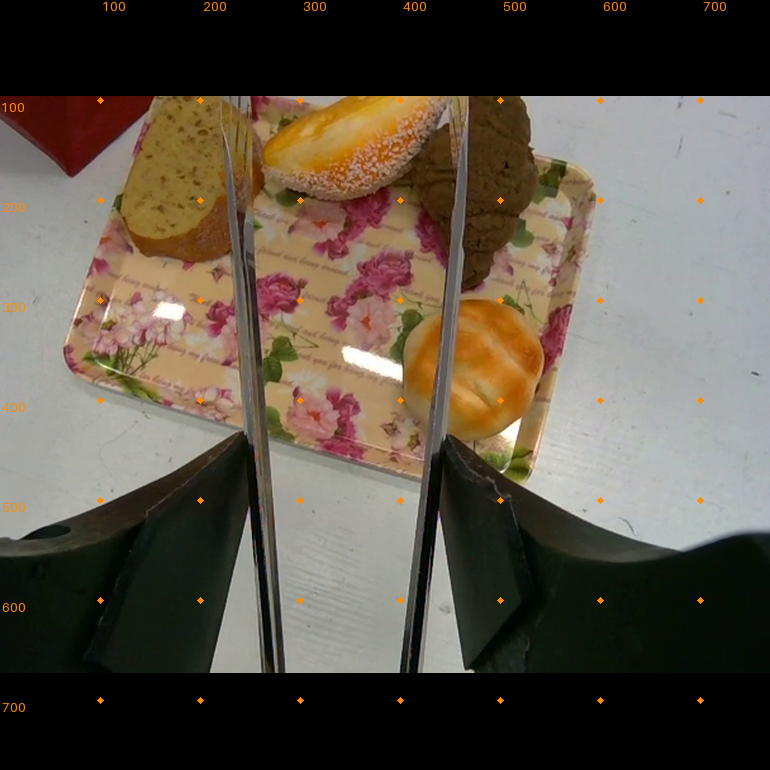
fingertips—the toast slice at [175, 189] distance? Roughly 9.5 inches
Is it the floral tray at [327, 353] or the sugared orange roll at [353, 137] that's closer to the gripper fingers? The floral tray
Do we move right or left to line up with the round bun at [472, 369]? Right
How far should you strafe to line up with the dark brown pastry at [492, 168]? Right by 2.9 inches
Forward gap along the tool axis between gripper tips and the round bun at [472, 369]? Roughly 3.6 inches
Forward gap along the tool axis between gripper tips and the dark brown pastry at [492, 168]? Roughly 7.3 inches
